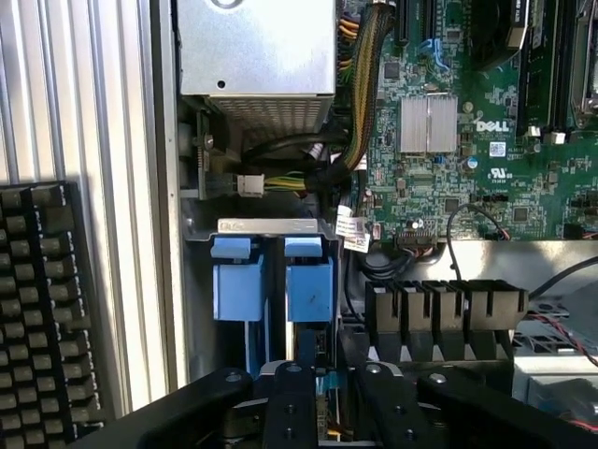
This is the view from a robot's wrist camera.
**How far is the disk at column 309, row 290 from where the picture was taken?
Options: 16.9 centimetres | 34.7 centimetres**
16.9 centimetres

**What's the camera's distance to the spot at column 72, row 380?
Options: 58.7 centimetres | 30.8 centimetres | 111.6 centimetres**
30.8 centimetres

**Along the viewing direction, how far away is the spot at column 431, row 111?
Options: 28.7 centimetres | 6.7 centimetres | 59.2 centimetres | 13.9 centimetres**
28.7 centimetres

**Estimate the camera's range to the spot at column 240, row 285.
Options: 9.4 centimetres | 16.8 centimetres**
16.8 centimetres

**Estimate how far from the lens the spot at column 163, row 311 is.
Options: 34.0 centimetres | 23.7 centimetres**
34.0 centimetres

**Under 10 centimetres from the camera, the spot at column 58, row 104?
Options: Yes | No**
No

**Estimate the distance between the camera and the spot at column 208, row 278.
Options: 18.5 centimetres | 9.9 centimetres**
18.5 centimetres

